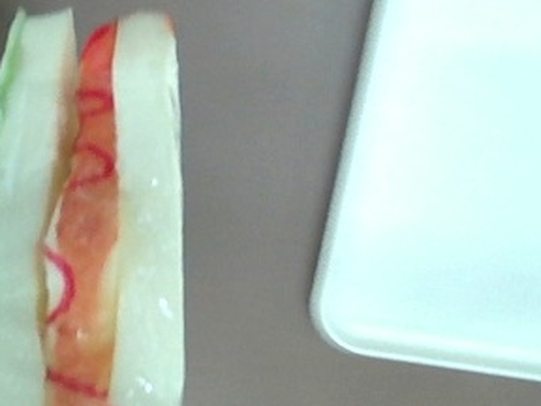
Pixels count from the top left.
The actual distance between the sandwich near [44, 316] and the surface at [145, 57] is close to 4.9 centimetres.
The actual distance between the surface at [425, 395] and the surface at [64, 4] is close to 31.4 centimetres.
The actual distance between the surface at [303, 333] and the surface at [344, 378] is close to 4.0 centimetres.
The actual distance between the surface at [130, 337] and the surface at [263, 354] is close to 35.5 centimetres.
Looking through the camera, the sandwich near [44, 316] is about 10.4 centimetres away.
